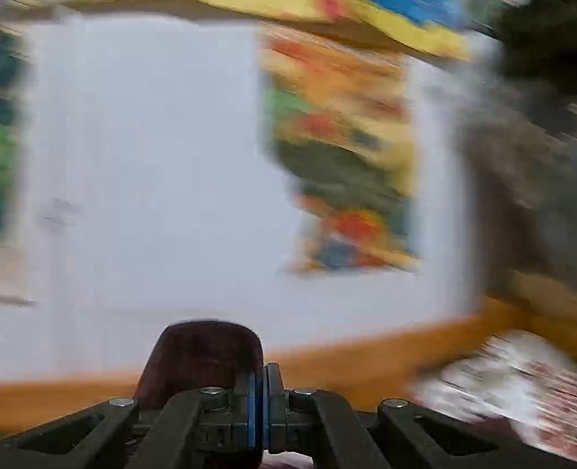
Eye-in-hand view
<question>Compute the depth of the spot at x=218, y=175 in camera coordinates.</question>
<answer>55.4 cm</answer>
<question>In this picture, how far from the camera is the spot at x=280, y=102?</question>
<answer>58.1 cm</answer>
<question>Give the depth of the spot at x=112, y=242 relative to the camera.</question>
<answer>50.3 cm</answer>
<question>Can you see whether the spot at x=409, y=248 or the spot at x=120, y=229 is farther from the camera?</question>
<answer>The spot at x=409, y=248</answer>
<question>Need depth of the spot at x=308, y=361 from the camera.</question>
<answer>53.7 cm</answer>
<question>camera to the spot at x=233, y=170 distance pls</question>
<answer>56.2 cm</answer>
